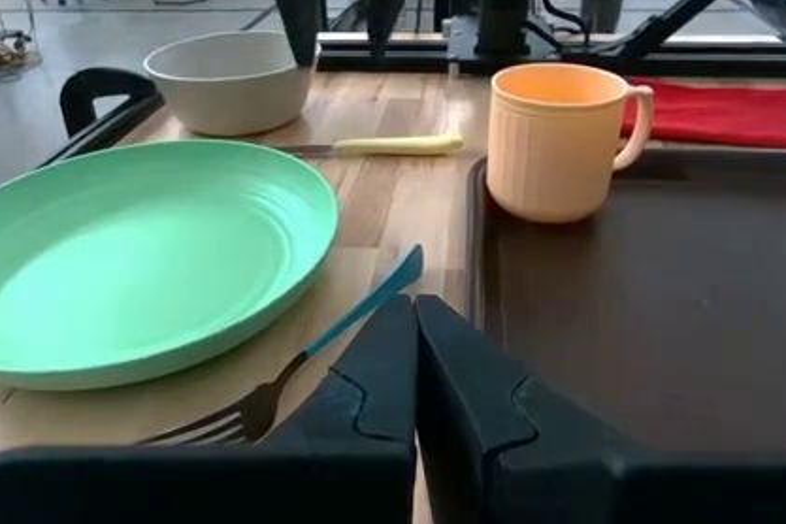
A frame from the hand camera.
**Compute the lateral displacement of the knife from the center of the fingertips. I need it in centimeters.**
right 5.2

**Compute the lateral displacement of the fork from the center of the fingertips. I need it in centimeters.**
left 6.7

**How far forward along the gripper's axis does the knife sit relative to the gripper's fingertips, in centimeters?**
42.0

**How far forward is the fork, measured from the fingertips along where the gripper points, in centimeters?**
13.1

